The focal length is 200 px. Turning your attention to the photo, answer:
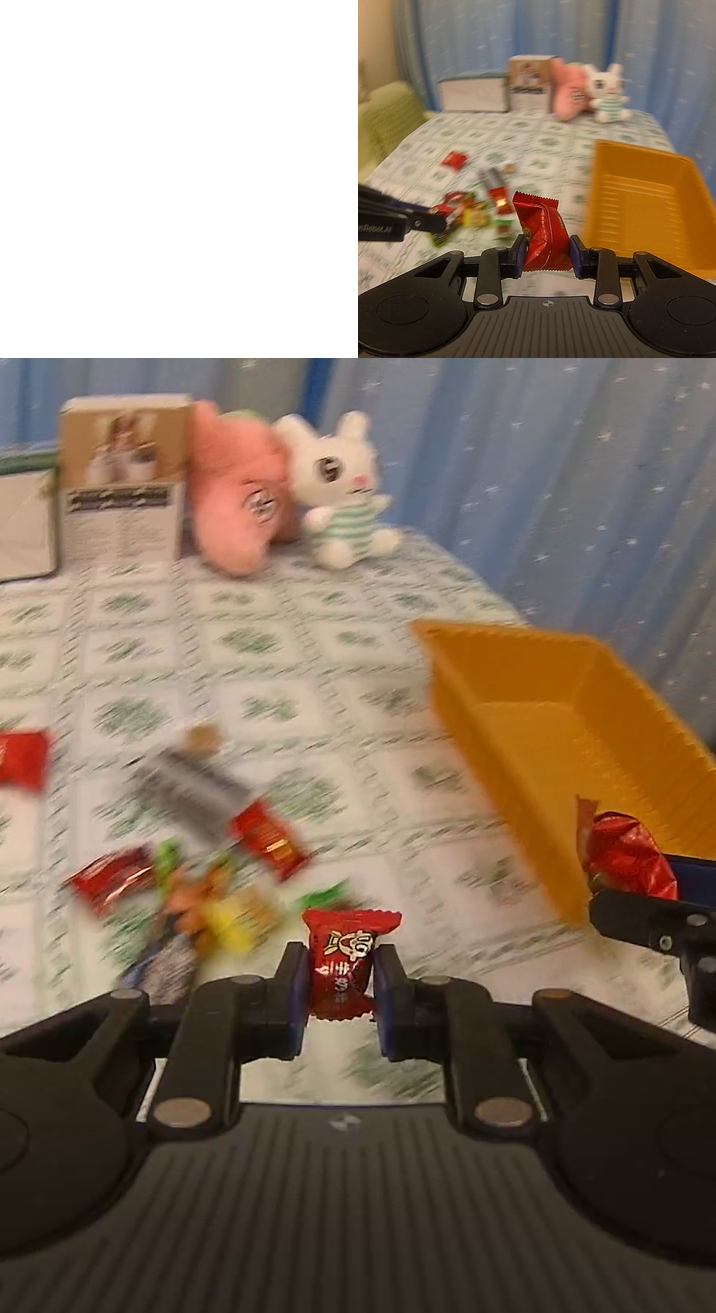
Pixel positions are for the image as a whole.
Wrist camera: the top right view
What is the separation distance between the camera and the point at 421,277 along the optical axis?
66 mm

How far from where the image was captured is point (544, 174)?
1.315 feet

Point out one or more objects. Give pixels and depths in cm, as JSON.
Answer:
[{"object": "orange tray", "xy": [683, 176], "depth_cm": 33.5}, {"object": "red wafer packet", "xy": [544, 231], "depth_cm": 13.0}]

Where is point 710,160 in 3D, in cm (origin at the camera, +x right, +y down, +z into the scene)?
(74.3, -9.4, 65.5)

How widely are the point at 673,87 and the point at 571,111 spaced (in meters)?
0.476

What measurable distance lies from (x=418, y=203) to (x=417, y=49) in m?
1.370

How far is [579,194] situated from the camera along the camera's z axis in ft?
1.157

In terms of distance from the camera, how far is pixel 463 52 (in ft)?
3.193

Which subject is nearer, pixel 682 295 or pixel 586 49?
pixel 682 295

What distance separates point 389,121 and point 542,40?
100.3 centimetres

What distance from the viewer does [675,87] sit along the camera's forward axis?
62.3 centimetres

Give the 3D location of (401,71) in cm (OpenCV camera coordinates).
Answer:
(-109.5, -87.8, 122.3)

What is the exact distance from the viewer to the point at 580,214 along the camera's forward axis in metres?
0.319

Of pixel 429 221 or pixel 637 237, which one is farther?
pixel 637 237

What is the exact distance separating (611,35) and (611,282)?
0.815m

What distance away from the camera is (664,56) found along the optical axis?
571 mm

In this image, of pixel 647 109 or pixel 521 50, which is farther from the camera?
pixel 521 50

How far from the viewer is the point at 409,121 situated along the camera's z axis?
44.07 inches
